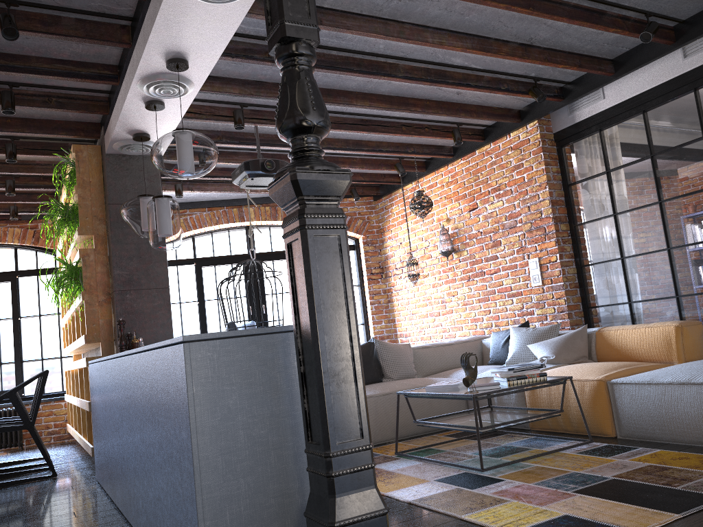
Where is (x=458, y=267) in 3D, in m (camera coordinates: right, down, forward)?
(1.17, 0.00, 6.68)

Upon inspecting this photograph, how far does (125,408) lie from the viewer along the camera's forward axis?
2934 millimetres

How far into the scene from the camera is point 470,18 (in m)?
3.92

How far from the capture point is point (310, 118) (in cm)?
179

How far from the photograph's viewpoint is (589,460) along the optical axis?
10.4 ft

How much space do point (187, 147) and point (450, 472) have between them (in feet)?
7.26

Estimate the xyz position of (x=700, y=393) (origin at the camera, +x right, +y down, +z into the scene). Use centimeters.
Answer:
(184, 66, 320)

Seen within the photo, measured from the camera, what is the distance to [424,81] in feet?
14.9

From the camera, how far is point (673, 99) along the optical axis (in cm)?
465

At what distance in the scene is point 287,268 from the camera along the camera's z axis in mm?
1826

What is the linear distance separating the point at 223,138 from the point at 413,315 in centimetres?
332

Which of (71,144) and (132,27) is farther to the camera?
(71,144)

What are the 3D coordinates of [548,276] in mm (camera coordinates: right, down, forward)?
(1795, 86, 5557)

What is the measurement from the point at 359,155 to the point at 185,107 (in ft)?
9.07

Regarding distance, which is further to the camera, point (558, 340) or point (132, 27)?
point (558, 340)

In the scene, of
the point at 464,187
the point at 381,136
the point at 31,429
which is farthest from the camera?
the point at 464,187

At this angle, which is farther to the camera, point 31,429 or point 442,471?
point 31,429

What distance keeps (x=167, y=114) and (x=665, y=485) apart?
356 cm

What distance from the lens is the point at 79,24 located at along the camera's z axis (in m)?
3.41

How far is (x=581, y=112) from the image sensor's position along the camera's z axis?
5.36m

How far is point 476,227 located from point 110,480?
4.26m

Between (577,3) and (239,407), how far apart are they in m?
3.43

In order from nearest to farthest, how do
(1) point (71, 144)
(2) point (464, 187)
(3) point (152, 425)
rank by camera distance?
1. (3) point (152, 425)
2. (1) point (71, 144)
3. (2) point (464, 187)
